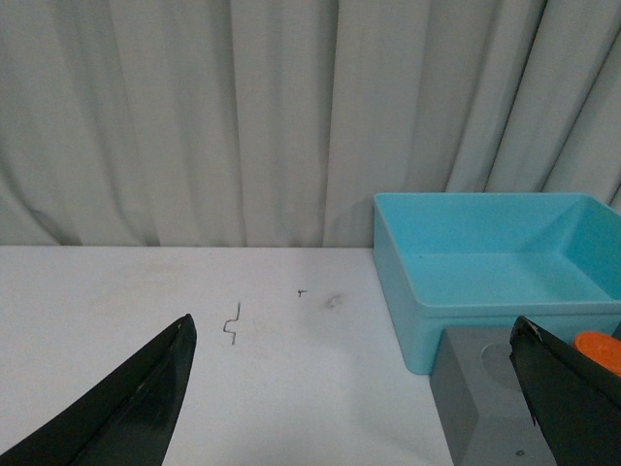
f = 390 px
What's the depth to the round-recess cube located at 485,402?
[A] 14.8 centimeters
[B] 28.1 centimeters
B
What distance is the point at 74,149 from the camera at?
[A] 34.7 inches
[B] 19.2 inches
B
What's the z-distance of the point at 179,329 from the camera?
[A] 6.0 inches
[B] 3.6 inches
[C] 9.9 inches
B
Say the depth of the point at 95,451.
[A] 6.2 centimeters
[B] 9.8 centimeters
A
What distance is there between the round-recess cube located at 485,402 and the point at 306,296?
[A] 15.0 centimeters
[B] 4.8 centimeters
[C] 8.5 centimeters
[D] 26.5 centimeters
D
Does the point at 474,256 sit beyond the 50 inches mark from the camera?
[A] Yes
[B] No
B
